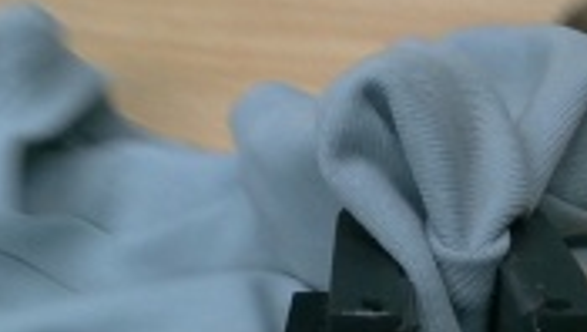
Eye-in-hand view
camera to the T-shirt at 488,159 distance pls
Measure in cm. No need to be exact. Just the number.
9

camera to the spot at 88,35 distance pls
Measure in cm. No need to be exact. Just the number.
29

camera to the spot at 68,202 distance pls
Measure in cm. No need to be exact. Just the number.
21

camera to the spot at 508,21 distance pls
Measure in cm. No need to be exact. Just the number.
23

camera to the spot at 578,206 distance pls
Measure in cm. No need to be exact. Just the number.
11

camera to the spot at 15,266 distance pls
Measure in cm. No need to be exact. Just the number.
20

